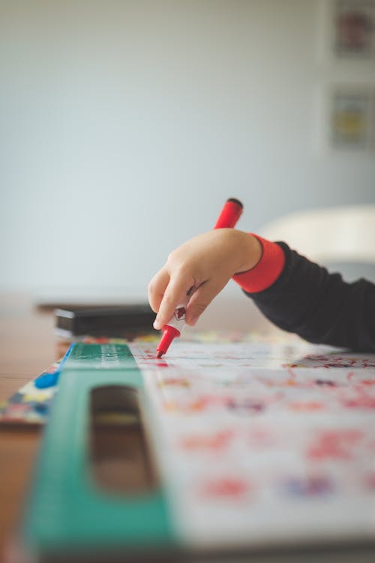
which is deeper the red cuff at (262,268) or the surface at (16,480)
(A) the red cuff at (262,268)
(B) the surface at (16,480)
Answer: A
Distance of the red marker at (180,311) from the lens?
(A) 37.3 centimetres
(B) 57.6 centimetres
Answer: B
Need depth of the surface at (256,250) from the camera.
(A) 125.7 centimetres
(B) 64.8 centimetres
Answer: B
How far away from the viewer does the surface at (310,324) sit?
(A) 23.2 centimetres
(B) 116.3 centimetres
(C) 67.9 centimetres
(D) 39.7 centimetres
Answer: C
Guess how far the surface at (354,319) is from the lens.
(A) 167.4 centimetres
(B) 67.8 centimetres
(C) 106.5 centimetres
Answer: B
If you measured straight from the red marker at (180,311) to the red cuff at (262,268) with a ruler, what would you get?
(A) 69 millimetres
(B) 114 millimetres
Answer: B
